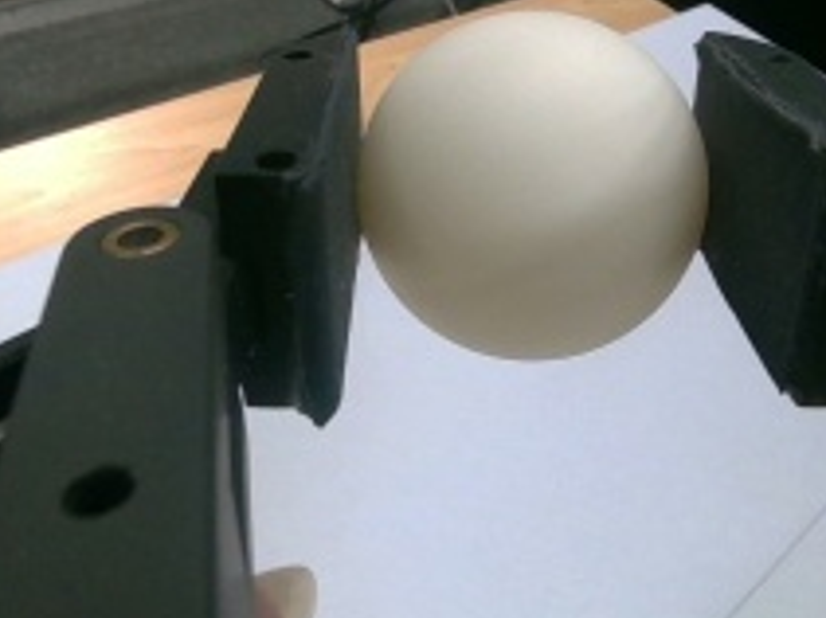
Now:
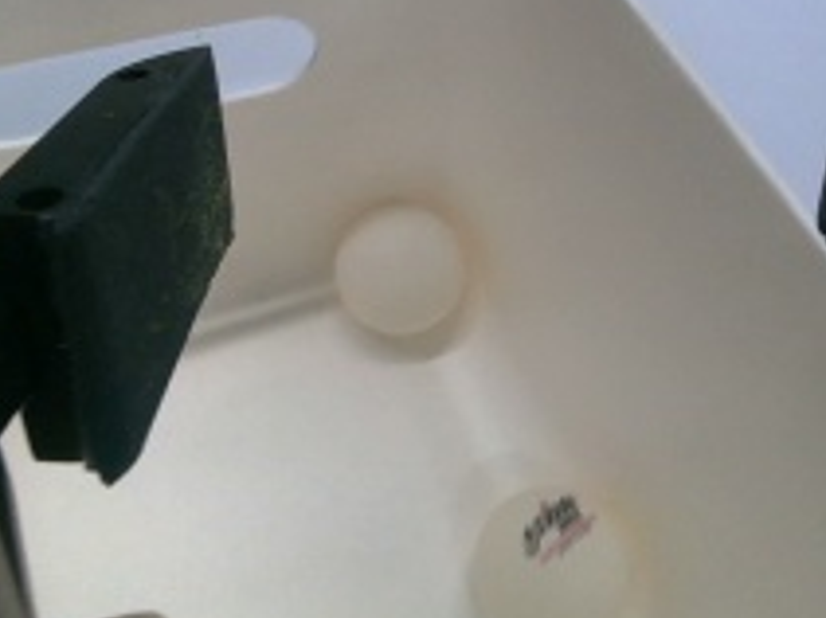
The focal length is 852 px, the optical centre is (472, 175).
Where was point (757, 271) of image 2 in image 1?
out of view
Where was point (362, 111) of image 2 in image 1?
out of view
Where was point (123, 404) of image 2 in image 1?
on the gripper
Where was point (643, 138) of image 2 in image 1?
out of view
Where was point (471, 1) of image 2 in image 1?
out of view
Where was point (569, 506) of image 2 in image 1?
out of view
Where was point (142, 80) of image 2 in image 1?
on the gripper
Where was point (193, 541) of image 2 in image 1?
out of view
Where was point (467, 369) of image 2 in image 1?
out of view
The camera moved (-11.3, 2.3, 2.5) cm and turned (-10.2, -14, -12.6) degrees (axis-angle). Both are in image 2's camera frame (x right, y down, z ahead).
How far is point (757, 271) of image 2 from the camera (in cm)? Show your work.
Match in image 1: out of view, so can't triangulate
Depth by eye ≈ 15.0 cm
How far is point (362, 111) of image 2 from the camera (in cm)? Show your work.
Match in image 1: out of view, so can't triangulate
Depth by eye ≈ 23.1 cm
